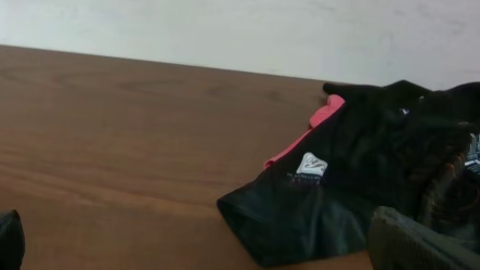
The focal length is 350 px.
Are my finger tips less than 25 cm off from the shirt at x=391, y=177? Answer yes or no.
No
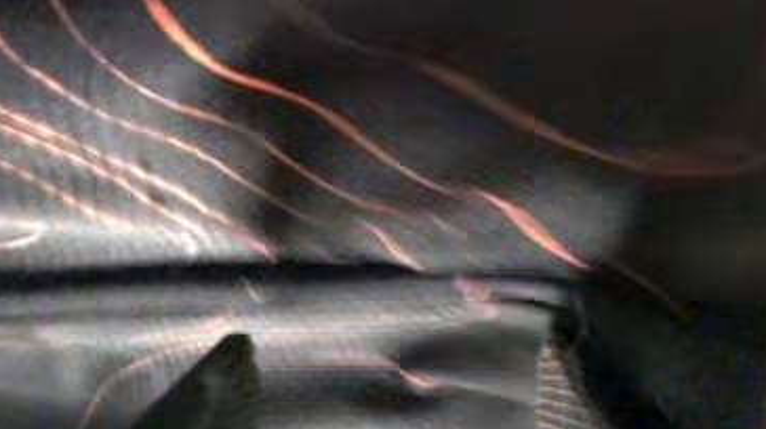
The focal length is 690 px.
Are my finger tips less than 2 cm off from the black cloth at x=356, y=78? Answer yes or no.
No
